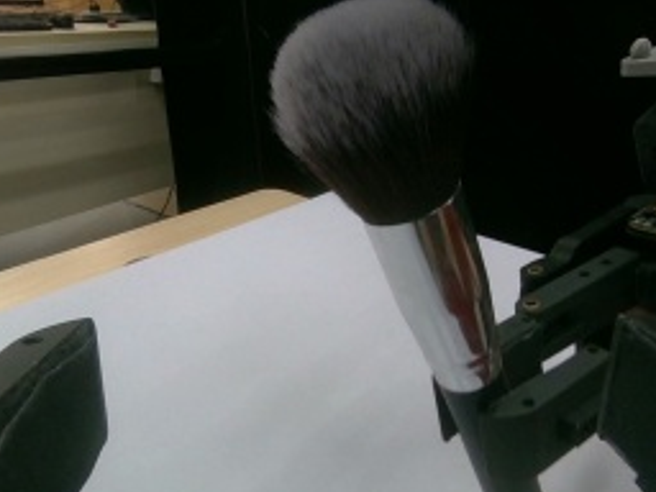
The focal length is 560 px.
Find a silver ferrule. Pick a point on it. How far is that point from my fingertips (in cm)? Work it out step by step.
Where the fingertips would meet: at (345, 341), depth ≈ 11.4 cm
Silver ferrule: at (426, 247), depth ≈ 11.0 cm
Forward = object depth - fingertip depth = 11.0 - 11.4 = -0.4 cm
Right of the fingertips ≈ 1.6 cm
Down from the fingertips ≈ -1.9 cm
Total distance = sqrt(forward^2 + right^2 + down^2) = sqrt((-0.4)^2 + 1.6^2 + (-1.9)^2) = 2.5 cm
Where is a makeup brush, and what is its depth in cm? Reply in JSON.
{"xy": [370, 75], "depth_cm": 8.7}
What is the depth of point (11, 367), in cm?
7.6
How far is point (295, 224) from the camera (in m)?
0.561
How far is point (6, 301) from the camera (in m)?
0.439
